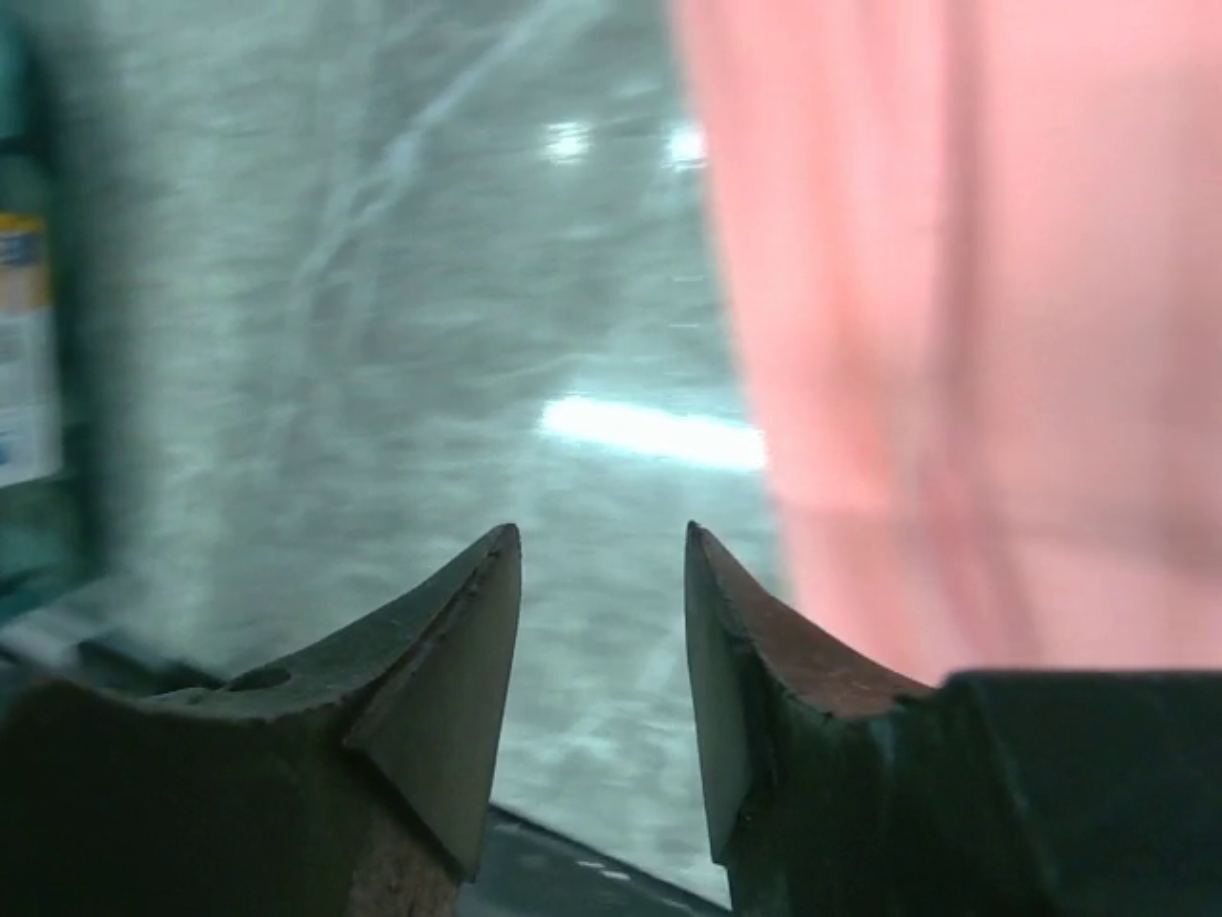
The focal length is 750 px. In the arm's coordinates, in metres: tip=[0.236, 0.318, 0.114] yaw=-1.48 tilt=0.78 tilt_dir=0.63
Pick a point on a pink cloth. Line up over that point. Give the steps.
Pink cloth: pixel (965, 195)
Going straight down, the gripper lands at: (759, 449)
Gap right in the image ~ 0.054 m
Gap up in the image ~ 0.074 m
Image right, in the arm's axes = (cos(yaw), sin(yaw)) = (cos(-1.48), sin(-1.48)) = (0.091, -0.996)
Image up, in the arm's axes = (-sin(yaw), cos(yaw)) = (0.996, 0.091)
Move = gap right * image right + gap up * image up = 0.054 * (0.091, -0.996) + 0.074 * (0.996, 0.091) = (0.079, -0.047) m
Target = tip + move = (0.236, 0.318) + (0.079, -0.047) = (0.315, 0.271) m
Length of the move = sqrt(0.079**2 + (-0.047)**2) = 0.092 m
Lined up to begin with (within 0.02 m)? 0.092 >= 0.02, so no
